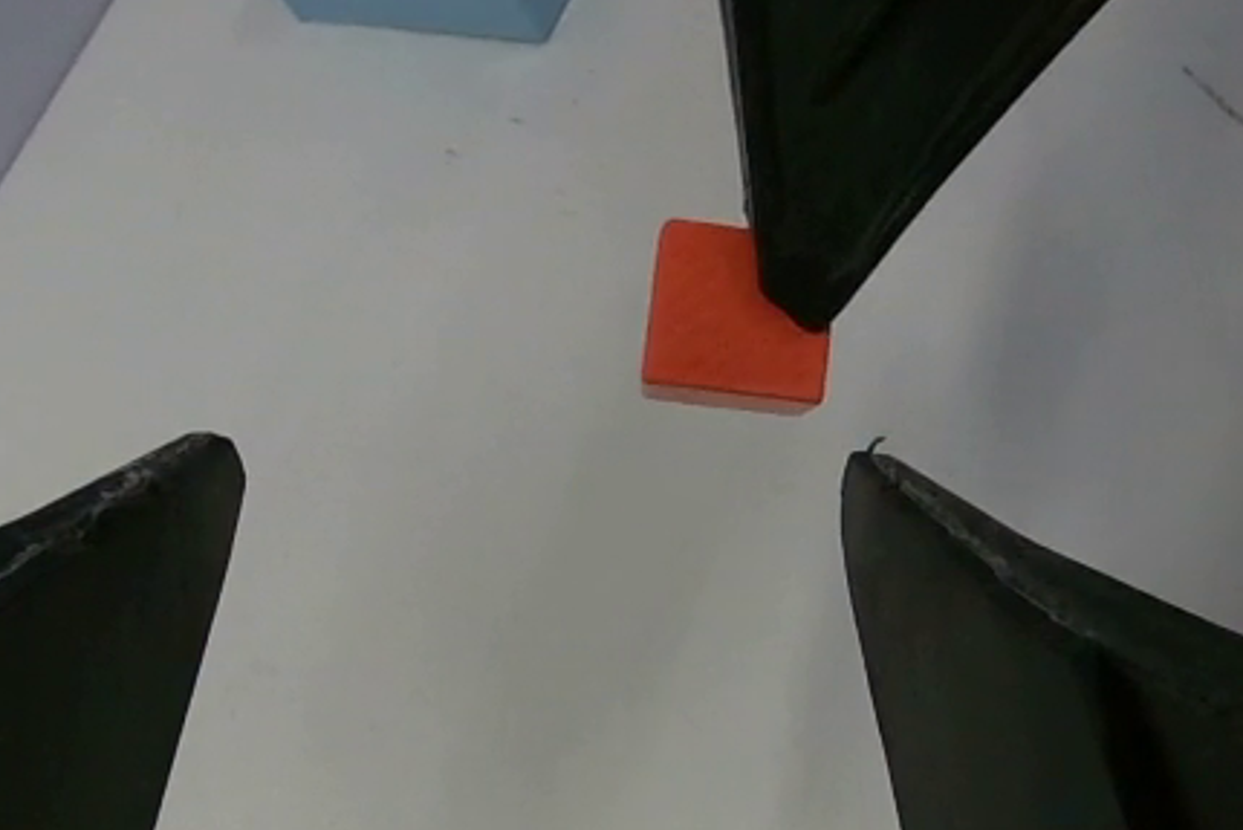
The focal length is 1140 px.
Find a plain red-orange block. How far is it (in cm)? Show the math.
Pixel: (724, 345)
Endpoints: (731, 405), (751, 239)
Size in pixels = √((751 - 731)² + (405 - 239)²) = 167 px
Physical size ≈ 2.8 cm
Depth = focal length × physical size / size in pixels = 1140 × 2.8 / 167 = 19.1 cm
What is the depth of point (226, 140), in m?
0.614
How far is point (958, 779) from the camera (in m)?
0.105
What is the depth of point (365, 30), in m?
0.619
